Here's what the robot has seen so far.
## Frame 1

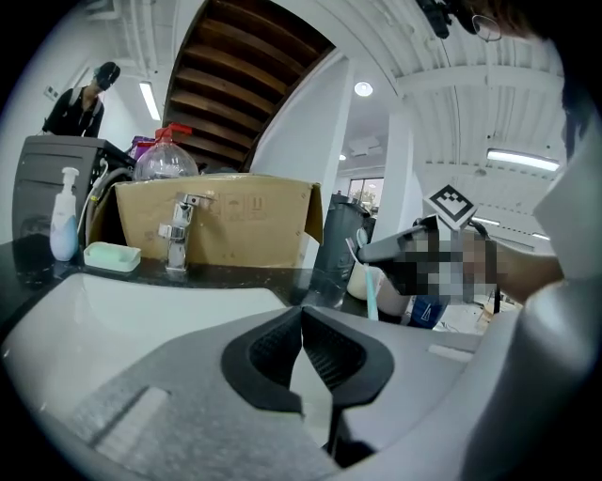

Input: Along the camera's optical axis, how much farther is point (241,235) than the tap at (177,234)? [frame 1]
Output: approx. 13.1 cm
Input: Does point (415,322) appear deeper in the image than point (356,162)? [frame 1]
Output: no
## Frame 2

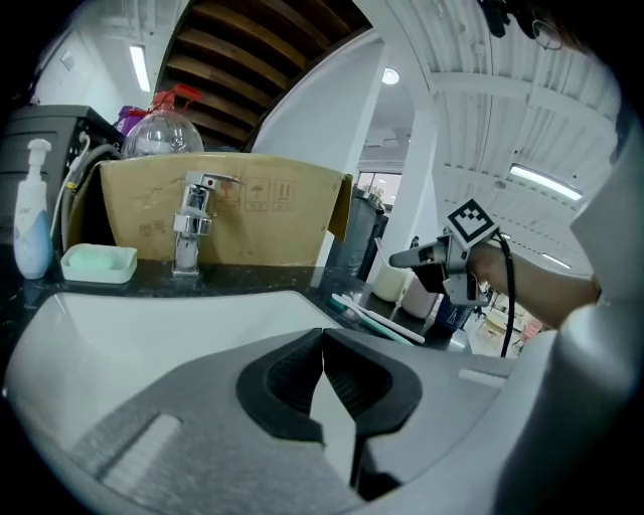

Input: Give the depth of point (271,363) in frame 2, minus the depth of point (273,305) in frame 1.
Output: -20.0 cm
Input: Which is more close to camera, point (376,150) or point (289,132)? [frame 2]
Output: point (289,132)
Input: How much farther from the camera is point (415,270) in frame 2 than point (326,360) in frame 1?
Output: 19.1 cm
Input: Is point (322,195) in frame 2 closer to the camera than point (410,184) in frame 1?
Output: yes
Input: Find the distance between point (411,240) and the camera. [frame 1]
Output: approx. 17.4 cm
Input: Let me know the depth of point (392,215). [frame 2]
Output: approx. 137.7 cm
